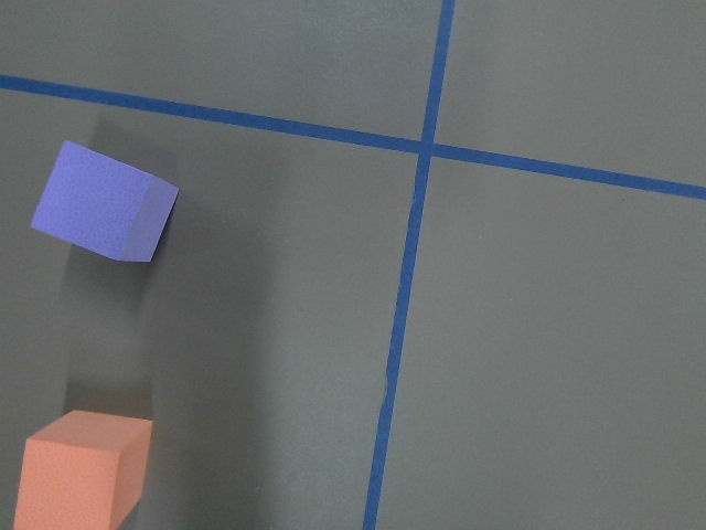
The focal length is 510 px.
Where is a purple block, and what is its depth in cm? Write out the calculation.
Location: (102, 204)
Edges: (87, 249), (122, 164)
Size in the image = √((122 − 87)² + (249 − 164)²) = 92 px
Real size ≈ 5.9 cm
Depth = focal length × real size ÷ size in the image = 510 × 5.9 ÷ 92 = 32.7 cm
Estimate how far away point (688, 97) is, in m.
0.415
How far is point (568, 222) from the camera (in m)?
0.411
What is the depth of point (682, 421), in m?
0.419
